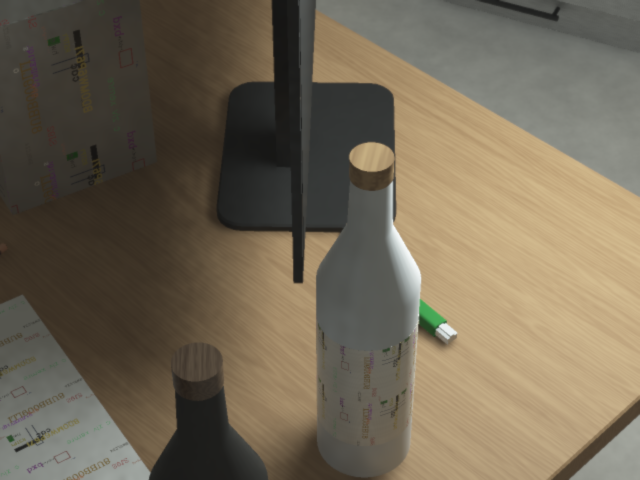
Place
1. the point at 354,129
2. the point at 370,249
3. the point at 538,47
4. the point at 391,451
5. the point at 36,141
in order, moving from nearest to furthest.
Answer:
1. the point at 370,249
2. the point at 391,451
3. the point at 36,141
4. the point at 354,129
5. the point at 538,47

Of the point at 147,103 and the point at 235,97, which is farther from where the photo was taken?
the point at 235,97

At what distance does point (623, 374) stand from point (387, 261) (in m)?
0.317

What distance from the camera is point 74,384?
1210mm

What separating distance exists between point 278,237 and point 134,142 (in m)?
0.174

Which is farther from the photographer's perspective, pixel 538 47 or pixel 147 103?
pixel 538 47

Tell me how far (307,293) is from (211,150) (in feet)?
0.724

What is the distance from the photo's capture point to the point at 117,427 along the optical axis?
117.6 cm

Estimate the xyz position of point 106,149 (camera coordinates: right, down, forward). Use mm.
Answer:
(-204, -86, 1372)

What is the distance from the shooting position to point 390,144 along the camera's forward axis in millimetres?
1420

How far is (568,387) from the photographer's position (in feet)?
3.956

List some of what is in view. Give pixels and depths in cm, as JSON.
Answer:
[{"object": "bottle", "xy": [366, 328], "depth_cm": 101.9}, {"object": "monitor", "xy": [267, 150], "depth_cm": 141.4}]

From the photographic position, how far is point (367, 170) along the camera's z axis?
3.112ft

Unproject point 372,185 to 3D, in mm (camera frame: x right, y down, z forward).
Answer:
(35, -36, 956)

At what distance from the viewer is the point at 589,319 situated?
126.2 cm

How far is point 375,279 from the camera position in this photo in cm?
100.1

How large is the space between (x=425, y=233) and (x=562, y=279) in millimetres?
135

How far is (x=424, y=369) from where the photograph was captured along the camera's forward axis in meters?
1.221
